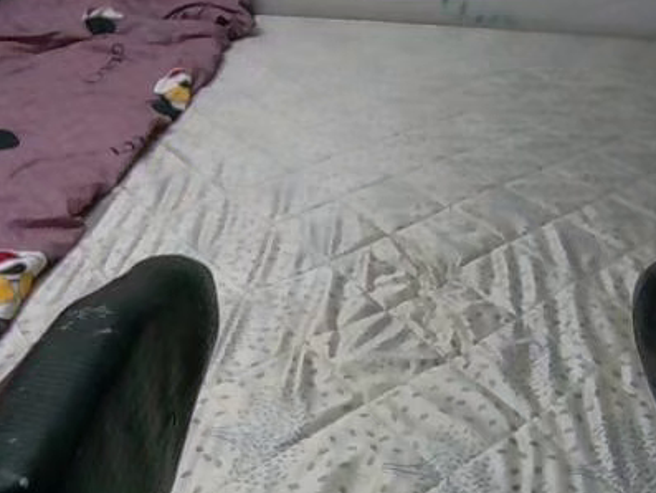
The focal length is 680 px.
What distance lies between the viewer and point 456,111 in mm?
1036

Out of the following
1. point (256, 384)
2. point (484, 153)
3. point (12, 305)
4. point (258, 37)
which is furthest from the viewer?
point (258, 37)

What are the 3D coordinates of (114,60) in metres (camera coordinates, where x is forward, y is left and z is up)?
(1.134, 0.347, 0.304)

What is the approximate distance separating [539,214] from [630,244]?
0.112 m

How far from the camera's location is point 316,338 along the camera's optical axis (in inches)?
25.22

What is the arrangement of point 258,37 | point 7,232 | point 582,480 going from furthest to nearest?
point 258,37
point 7,232
point 582,480

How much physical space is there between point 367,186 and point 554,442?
0.428 metres

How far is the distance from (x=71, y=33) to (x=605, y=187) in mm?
903

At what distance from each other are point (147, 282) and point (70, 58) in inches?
45.45

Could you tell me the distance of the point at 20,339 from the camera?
0.658 metres

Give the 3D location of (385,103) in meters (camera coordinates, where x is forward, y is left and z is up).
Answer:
(1.066, -0.092, 0.226)

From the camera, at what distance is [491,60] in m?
1.213

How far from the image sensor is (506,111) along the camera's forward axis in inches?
40.75

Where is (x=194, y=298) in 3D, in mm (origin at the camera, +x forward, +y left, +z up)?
(96, 19, -7)

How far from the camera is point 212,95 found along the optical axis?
1097 mm

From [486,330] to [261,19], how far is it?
0.978 m

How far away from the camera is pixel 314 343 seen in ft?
2.081

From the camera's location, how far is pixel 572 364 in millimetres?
600

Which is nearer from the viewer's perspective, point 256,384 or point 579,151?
point 256,384

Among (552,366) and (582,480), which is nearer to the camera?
(582,480)

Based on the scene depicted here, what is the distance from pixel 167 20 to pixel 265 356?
824 millimetres

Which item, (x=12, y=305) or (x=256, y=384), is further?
(x=12, y=305)

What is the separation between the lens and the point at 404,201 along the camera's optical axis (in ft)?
2.736
